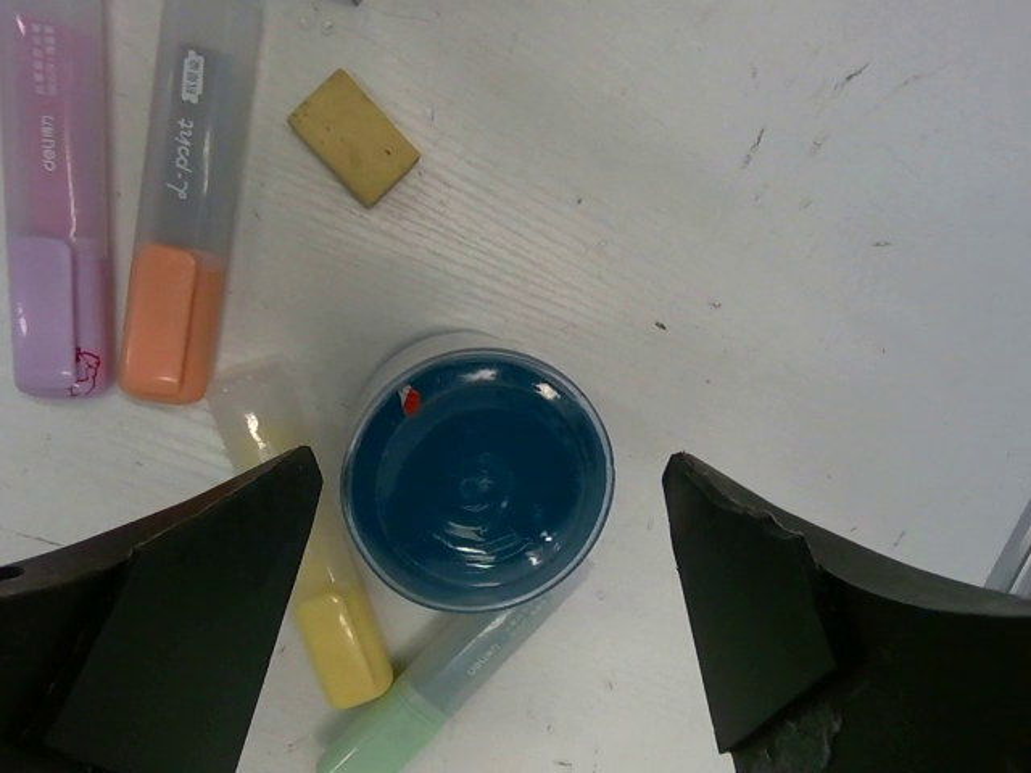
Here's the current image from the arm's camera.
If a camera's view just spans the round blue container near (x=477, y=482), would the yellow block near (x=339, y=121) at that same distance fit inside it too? Yes.
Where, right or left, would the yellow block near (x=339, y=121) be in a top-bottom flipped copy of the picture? Left.
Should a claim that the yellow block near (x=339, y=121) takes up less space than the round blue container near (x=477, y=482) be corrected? No.
